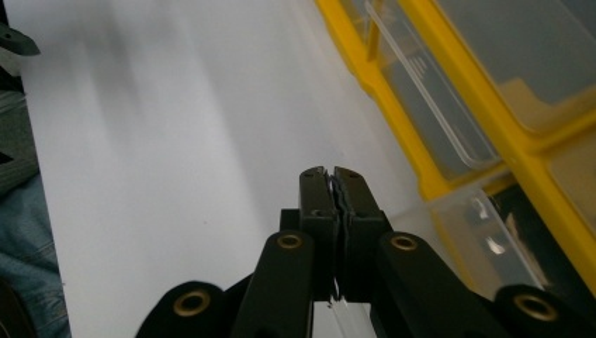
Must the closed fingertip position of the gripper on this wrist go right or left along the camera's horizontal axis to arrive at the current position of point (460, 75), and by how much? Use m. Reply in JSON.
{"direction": "right", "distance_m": 0.063}

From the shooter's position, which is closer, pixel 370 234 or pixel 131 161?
pixel 370 234

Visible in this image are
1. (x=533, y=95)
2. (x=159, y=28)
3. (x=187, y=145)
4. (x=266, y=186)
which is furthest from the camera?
(x=159, y=28)

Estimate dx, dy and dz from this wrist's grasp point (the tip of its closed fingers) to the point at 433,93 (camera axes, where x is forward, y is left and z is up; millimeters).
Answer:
(42, -60, 45)

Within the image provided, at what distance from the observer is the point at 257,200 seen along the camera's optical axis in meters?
0.253

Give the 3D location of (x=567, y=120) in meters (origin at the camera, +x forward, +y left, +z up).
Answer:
(0.105, -0.093, 0.017)

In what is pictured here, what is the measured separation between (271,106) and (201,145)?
2.85 inches

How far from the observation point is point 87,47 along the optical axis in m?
0.328

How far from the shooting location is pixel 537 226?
20.7 cm

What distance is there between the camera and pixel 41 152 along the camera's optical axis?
298mm

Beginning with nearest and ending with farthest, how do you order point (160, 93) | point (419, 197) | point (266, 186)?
point (419, 197), point (266, 186), point (160, 93)

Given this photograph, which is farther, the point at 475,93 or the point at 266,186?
the point at 266,186

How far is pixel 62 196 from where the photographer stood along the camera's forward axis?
0.922 feet

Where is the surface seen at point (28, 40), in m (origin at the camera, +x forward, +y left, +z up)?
(0.212, 0.187, 0.089)

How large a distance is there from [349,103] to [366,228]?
205 millimetres

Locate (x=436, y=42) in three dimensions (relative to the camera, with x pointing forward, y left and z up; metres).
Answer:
(0.140, -0.064, 0.058)

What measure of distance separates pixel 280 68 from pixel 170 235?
177 mm

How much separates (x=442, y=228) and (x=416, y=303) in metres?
0.182

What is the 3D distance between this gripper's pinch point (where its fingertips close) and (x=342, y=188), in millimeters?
22

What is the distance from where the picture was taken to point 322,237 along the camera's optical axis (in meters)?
0.076

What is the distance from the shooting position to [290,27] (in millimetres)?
295

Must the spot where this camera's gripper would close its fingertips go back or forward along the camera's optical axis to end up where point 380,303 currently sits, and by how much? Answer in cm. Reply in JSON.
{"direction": "back", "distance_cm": 4.1}

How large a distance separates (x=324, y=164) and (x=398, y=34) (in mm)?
115

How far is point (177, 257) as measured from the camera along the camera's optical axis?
250 millimetres

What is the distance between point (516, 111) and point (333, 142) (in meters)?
0.148

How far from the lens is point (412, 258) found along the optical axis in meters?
0.064

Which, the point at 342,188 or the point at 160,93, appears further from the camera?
the point at 160,93
